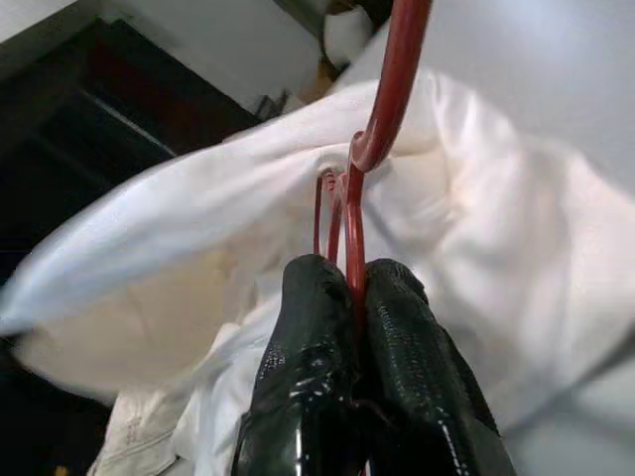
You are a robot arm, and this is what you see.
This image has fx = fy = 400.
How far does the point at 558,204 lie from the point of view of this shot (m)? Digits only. 0.191
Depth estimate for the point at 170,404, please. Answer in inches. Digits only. 14.1
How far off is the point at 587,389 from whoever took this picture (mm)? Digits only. 141
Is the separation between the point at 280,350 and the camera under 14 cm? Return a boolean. true
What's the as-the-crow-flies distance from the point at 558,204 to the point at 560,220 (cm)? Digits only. 1.0
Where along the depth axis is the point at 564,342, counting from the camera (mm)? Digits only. 155
